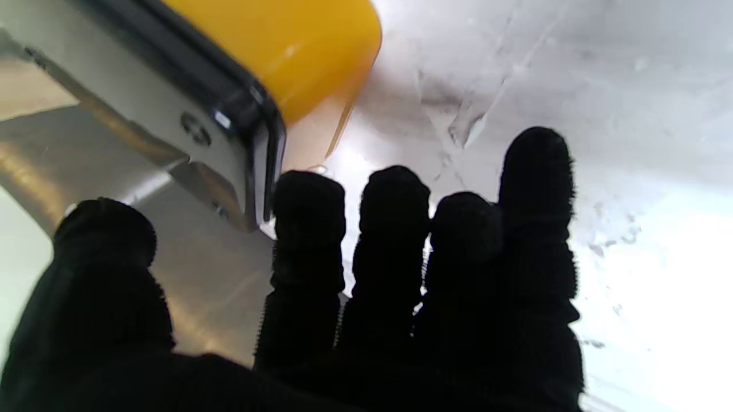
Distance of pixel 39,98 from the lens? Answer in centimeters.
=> 49 cm
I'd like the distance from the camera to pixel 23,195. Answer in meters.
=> 0.41 m
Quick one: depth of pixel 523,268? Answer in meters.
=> 0.08 m
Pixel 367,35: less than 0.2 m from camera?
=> yes
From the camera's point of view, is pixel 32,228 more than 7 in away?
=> yes
